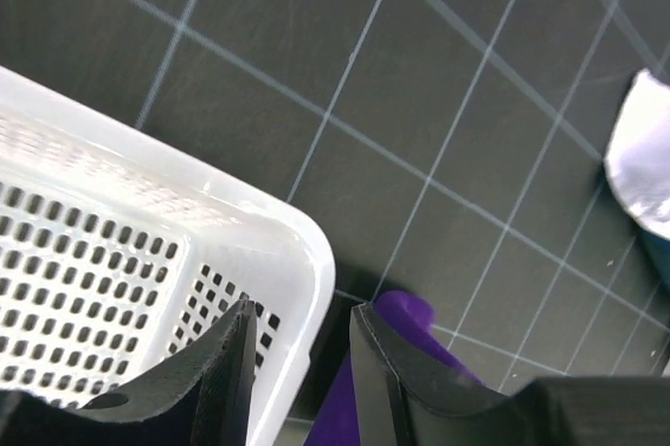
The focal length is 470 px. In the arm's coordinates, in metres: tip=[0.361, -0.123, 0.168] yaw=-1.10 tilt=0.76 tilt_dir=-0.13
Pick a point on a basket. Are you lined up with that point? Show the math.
Basket: at (91, 245)
Where the gripper would land, going straight down: (183, 228)
Error right in the image ≈ -0.051 m
Error up in the image ≈ -0.005 m
Image right, in the arm's axes = (cos(yaw), sin(yaw)) = (cos(-1.10), sin(-1.10)) = (0.454, -0.891)
Image up, in the arm's axes = (-sin(yaw), cos(yaw)) = (0.891, 0.454)
Move = error right × image right + error up × image up = -0.051 × (0.454, -0.891) + (-0.005) × (0.891, 0.454) = (-0.028, 0.043) m
New position = tip + move = (0.361, -0.123) + (-0.028, 0.043) = (0.333, -0.080) m
Length of the move = √((-0.028)² + 0.043²) = 0.051 m
Lined up (within 0.02 m)? 0.051 ≥ 0.02, so no
